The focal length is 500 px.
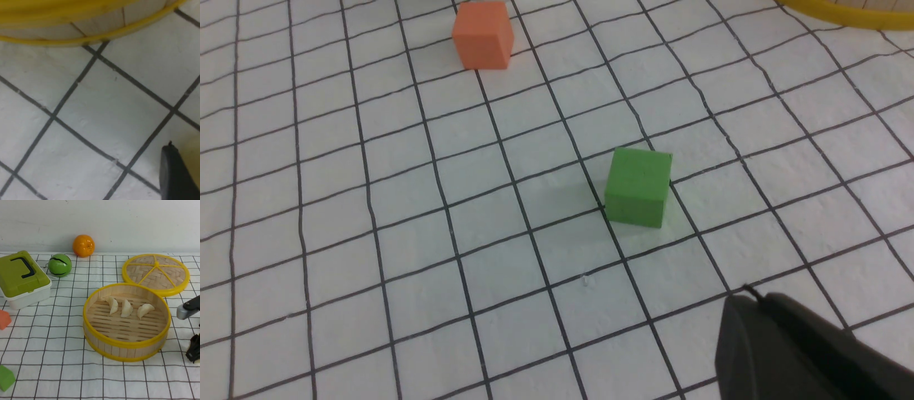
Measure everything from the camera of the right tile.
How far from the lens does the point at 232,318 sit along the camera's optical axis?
313 mm

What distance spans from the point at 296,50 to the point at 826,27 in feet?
1.395

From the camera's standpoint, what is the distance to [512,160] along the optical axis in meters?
0.346

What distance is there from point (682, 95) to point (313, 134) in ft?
0.897

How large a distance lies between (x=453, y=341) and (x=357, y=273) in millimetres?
80

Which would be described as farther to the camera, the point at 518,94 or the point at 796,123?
the point at 518,94

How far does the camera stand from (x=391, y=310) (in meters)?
0.302

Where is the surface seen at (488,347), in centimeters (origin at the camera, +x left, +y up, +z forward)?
(4.0, -7.9, 28.3)

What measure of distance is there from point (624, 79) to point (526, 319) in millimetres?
190

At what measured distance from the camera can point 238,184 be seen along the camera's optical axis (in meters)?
0.367

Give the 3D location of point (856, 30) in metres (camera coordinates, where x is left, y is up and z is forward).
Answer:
(-0.215, 0.128, 0.366)

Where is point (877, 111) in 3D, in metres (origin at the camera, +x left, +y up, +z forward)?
(-0.206, 0.063, 0.329)

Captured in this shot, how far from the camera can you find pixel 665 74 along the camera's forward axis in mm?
367

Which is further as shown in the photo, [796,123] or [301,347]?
[796,123]

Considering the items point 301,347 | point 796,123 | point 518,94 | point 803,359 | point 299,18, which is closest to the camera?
point 803,359

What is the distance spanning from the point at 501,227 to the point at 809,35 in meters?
0.263

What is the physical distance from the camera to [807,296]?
27.5 centimetres

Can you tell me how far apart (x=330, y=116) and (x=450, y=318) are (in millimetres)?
199

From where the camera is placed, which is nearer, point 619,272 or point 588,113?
point 619,272

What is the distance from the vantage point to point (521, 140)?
35.4 cm

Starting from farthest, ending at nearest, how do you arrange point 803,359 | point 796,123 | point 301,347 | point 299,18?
point 299,18, point 796,123, point 301,347, point 803,359

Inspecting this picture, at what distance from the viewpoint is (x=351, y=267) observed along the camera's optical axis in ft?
1.050

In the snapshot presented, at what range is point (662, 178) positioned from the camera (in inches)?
11.20
